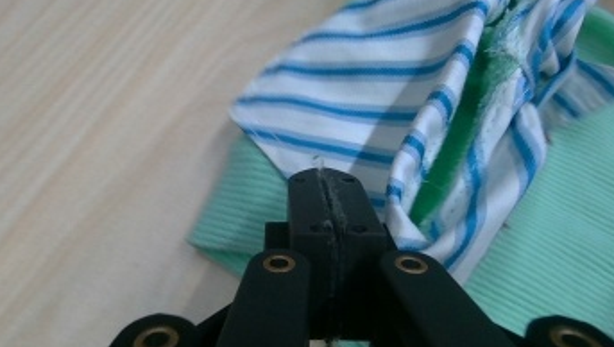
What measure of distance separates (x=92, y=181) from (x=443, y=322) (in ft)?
0.453

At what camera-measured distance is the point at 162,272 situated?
13.3 centimetres

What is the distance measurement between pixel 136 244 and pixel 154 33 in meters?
0.102

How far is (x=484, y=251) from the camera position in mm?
137

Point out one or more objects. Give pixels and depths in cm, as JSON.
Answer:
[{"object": "fabric", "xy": [409, 97], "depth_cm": 13.3}]

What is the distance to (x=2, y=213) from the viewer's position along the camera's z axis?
5.48 inches

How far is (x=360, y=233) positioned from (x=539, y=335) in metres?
0.032

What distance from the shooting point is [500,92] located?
5.03 inches

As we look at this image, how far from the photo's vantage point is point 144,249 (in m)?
0.136

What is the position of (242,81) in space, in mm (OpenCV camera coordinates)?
(-28, -40, 170)

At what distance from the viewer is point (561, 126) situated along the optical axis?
0.166 m

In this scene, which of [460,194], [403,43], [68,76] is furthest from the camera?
[68,76]

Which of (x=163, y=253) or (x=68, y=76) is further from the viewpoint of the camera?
(x=68, y=76)

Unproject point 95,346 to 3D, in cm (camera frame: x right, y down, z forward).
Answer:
(-6.9, 5.6, 12.2)

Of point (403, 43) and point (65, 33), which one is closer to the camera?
point (403, 43)

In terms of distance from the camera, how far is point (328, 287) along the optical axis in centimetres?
7.7

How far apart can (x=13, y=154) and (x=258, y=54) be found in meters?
0.110

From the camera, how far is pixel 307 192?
0.091 metres
